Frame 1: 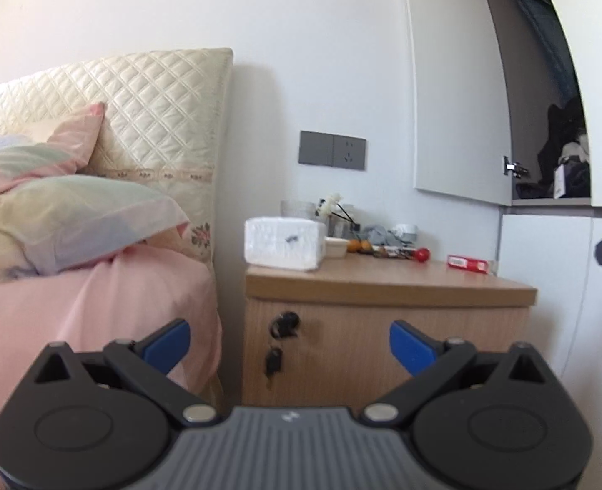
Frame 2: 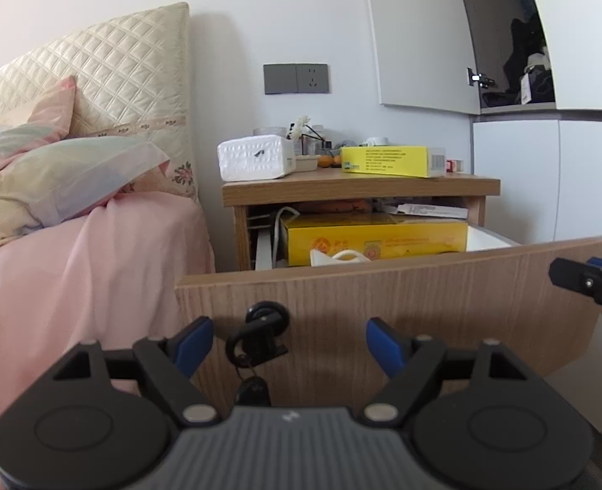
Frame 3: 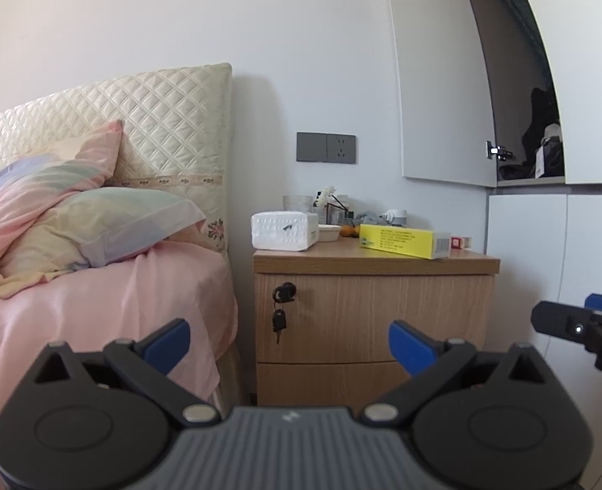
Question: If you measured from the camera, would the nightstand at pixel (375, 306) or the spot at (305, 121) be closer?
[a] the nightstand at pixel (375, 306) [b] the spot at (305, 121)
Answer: [a]

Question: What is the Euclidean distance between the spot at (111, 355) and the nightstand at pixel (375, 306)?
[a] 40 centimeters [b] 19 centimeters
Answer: [a]

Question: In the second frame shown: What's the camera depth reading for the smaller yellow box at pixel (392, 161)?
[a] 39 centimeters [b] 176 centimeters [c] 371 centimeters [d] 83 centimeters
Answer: [a]

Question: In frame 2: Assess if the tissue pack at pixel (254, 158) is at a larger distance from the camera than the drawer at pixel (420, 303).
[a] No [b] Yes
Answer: [b]

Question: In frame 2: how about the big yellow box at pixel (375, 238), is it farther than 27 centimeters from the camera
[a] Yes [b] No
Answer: [a]

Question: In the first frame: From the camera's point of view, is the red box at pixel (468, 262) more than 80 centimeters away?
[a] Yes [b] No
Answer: [b]

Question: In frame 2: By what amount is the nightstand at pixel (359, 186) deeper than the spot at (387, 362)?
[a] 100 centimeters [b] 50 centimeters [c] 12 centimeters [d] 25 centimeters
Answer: [d]

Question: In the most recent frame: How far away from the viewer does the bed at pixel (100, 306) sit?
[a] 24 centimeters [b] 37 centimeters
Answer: [a]

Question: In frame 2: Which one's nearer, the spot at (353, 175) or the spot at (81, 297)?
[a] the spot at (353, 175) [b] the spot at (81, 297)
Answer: [b]

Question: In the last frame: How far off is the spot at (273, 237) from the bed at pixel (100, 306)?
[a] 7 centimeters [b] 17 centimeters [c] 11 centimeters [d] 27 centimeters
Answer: [d]

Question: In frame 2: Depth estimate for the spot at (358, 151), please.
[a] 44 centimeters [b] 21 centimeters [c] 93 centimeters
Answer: [a]

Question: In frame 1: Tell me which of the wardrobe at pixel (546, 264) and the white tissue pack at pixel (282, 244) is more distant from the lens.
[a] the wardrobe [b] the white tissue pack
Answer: [a]

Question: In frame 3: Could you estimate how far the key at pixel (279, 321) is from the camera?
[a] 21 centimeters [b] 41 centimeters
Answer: [b]

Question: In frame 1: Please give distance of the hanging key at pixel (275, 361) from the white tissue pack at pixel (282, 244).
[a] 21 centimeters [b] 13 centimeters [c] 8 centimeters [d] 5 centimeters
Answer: [b]

